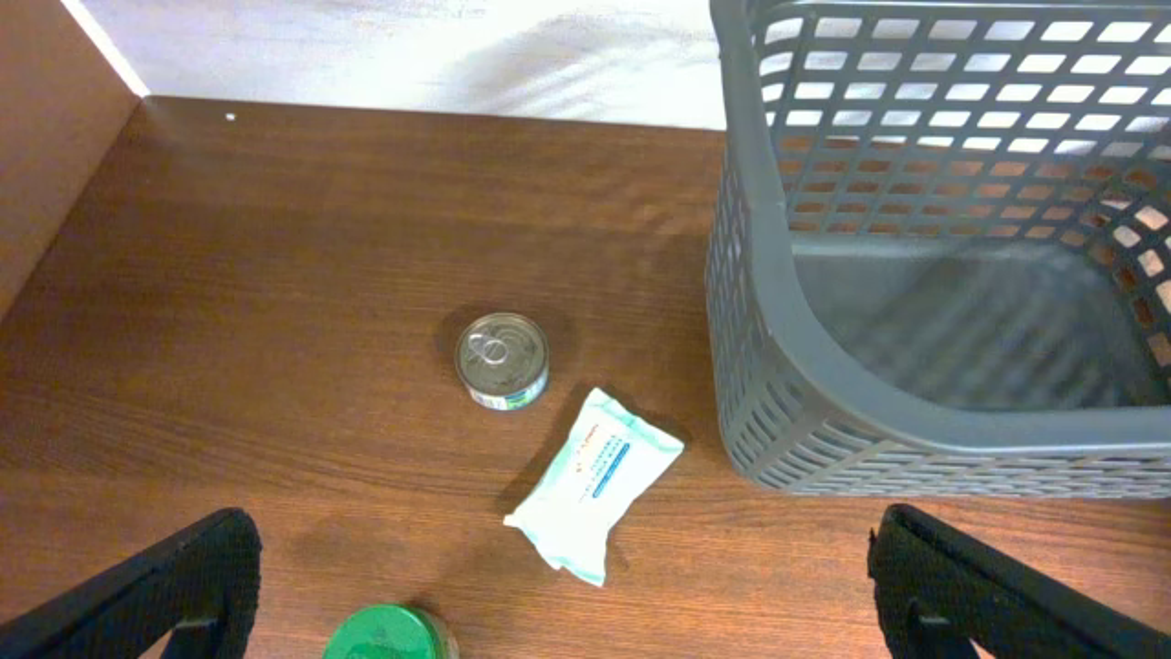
Does the small tin can @ (502, 354) measure less than 15 cm from side to side?
Answer:
yes
How far into the scene is the small tin can @ (502, 354), counting from the camera? Answer in a sentence.
Answer:
Along the camera's viewing axis, the small tin can @ (502, 354) is 48.3 cm out.
